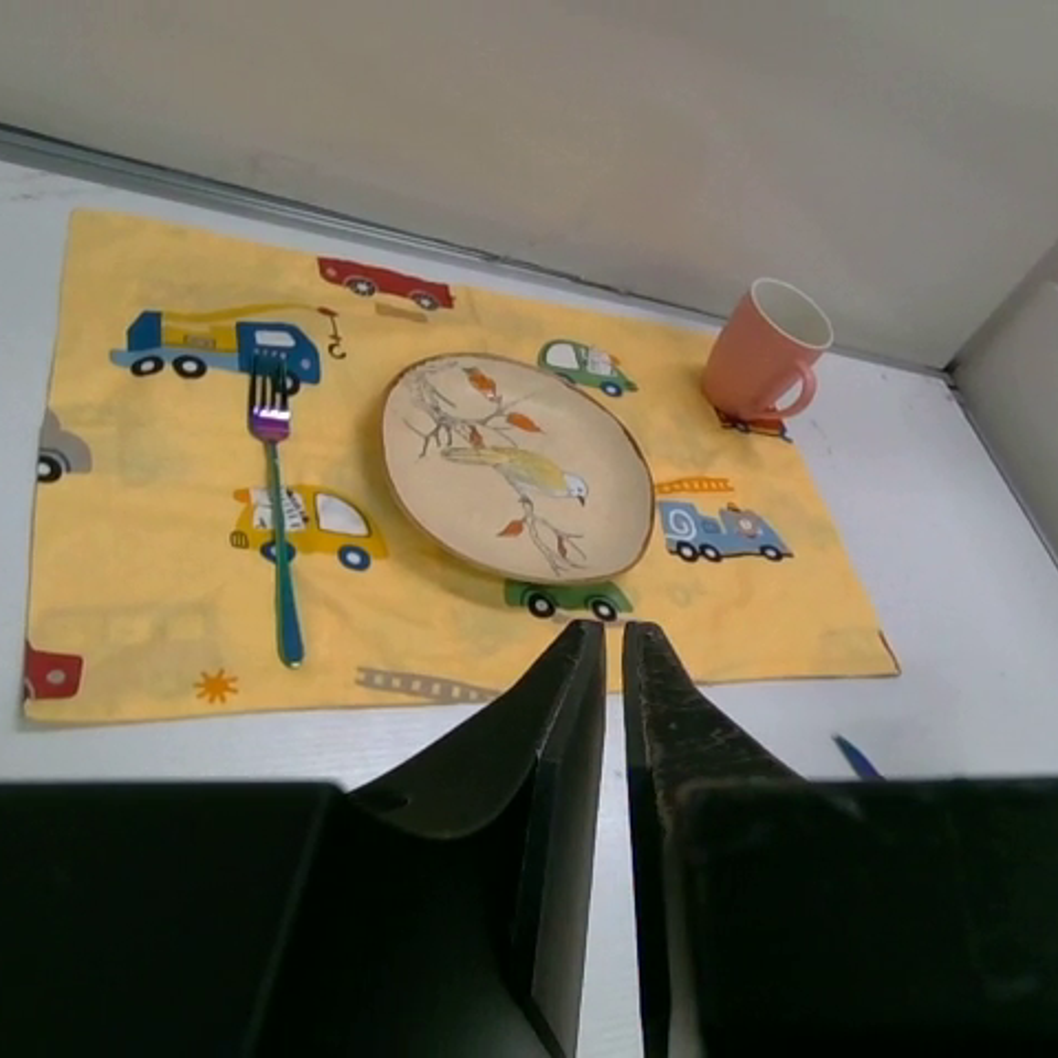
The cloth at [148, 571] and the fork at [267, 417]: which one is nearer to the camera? the cloth
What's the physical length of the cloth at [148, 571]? 55.7 cm
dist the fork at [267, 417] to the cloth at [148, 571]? 13.0 cm
